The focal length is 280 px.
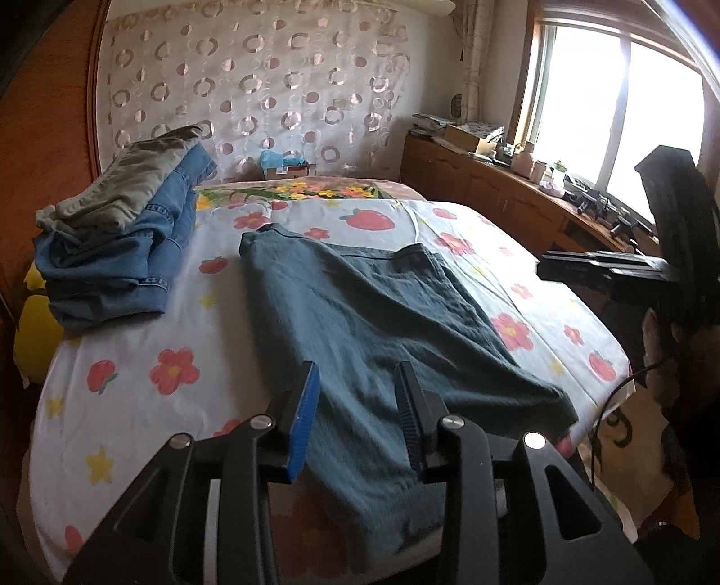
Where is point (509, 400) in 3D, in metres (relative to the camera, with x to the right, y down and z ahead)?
(0.110, 0.073, 0.169)

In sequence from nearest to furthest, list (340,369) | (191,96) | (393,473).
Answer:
1. (393,473)
2. (340,369)
3. (191,96)

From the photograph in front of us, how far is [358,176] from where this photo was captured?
2067 mm

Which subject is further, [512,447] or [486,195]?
[486,195]

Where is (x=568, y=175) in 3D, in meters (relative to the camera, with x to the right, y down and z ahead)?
(1.296, -0.763, 1.211)

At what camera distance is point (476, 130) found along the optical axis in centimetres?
157.3

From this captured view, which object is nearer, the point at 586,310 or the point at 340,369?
the point at 340,369

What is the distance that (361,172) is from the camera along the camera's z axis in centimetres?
205.5

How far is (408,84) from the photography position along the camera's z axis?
5.522 ft

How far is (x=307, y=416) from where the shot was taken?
8.9 centimetres

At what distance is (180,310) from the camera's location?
0.219 meters

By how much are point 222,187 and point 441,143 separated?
1484 millimetres

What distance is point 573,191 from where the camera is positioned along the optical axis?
1136mm

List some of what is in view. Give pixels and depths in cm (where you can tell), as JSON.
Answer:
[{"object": "olive garment", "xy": [120, 196]}, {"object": "wooden sideboard", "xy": [495, 203], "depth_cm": 140.9}, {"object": "blue-grey pants", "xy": [369, 324], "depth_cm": 23.3}, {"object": "flowered bedsheet", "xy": [135, 360], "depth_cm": 16.9}]

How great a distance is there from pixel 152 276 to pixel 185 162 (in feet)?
0.505

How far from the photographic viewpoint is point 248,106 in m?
1.442

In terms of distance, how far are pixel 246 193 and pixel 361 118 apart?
119.6cm

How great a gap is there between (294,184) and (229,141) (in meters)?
0.832
